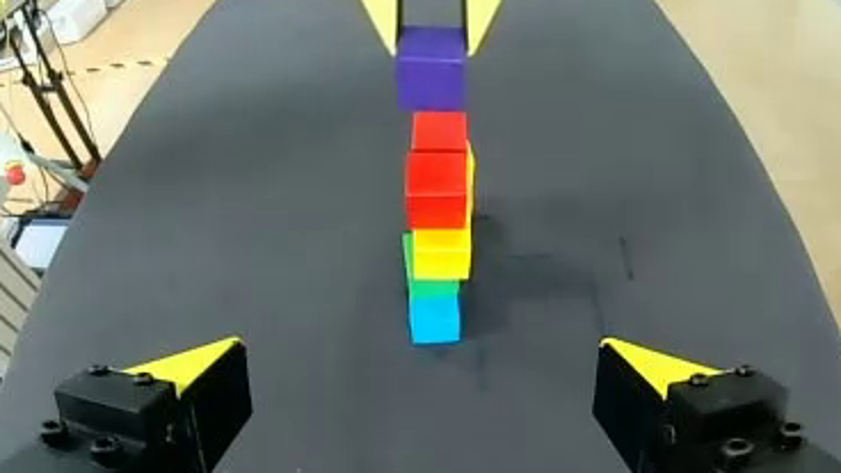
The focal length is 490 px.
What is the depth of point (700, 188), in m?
0.390
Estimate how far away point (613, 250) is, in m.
0.349
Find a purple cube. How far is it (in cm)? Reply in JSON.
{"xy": [433, 51], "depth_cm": 21.5}
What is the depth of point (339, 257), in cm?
34.7
